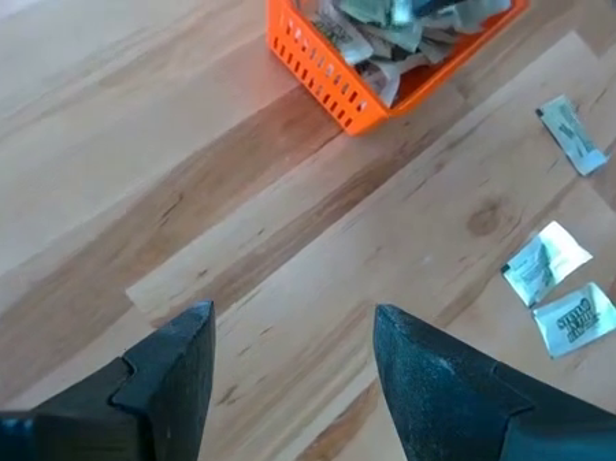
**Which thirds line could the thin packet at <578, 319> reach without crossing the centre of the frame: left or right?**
right

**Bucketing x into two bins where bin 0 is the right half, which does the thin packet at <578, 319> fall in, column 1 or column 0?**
column 0

